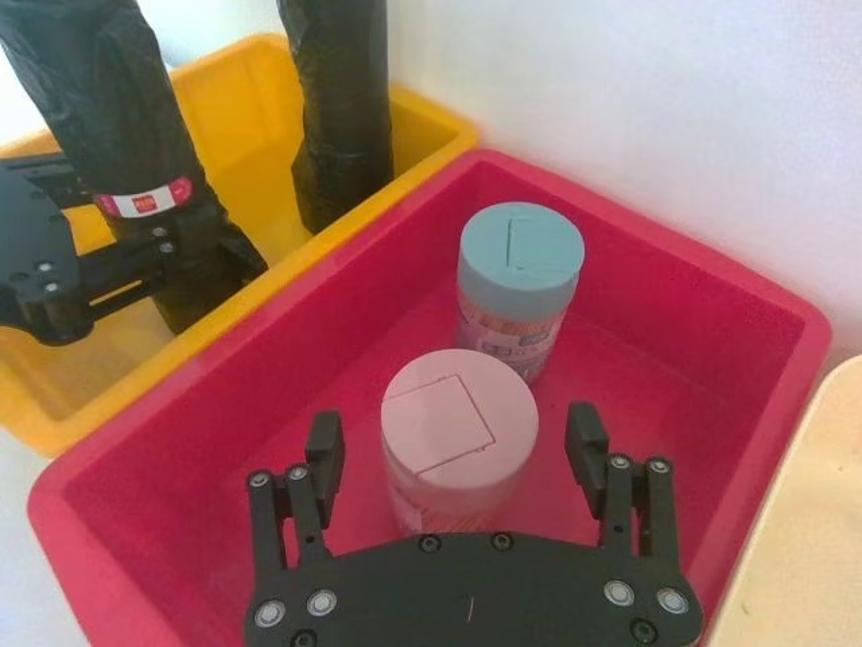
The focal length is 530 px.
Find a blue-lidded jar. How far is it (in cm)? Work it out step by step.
Position in the image: (521, 258)
Opposite edges: (458, 259), (567, 306)
Size in the image = sqrt((567 - 458)**2 + (306 - 259)**2) = 119 px
Physical size ~ 4.7 cm
Distance = focal length * physical size / size in the image = 530 * 4.7 / 119 = 20.9 cm
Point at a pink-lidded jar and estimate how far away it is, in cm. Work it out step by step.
Position in the image: (451, 472)
Opposite edges: (381, 444), (536, 433)
Size in the image = sqrt((536 - 381)**2 + (444 - 433)**2) = 155 px
Physical size ~ 4.7 cm
Distance = focal length * physical size / size in the image = 530 * 4.7 / 155 = 16.1 cm
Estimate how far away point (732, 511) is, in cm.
15.7
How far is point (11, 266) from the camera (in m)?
0.175
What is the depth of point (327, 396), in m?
0.256
